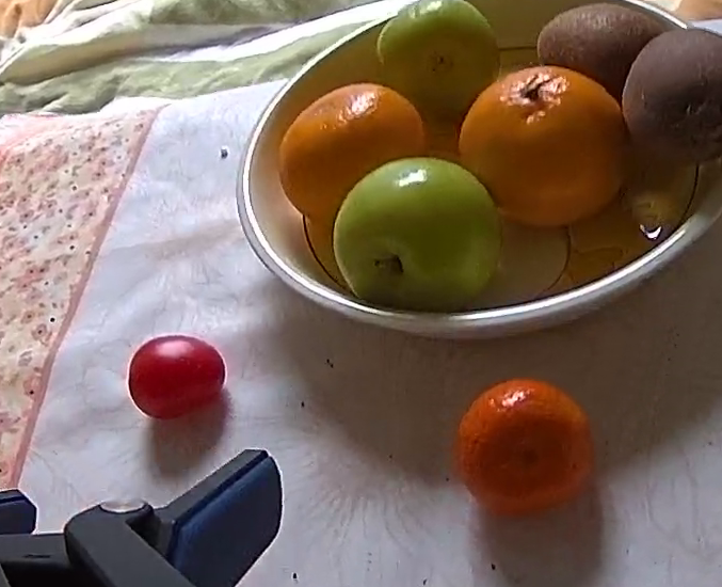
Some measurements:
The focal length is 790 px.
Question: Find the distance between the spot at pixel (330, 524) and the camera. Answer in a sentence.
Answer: The spot at pixel (330, 524) sits about 248 millimeters away.

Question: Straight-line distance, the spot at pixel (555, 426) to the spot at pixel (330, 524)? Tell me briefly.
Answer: About 82 millimeters.

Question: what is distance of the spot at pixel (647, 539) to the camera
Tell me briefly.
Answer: 214 millimeters, roughly.

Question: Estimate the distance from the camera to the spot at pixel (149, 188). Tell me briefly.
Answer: Maybe 393 millimeters.

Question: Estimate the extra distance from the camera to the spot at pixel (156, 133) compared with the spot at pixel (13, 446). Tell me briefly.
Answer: By about 112 millimeters.

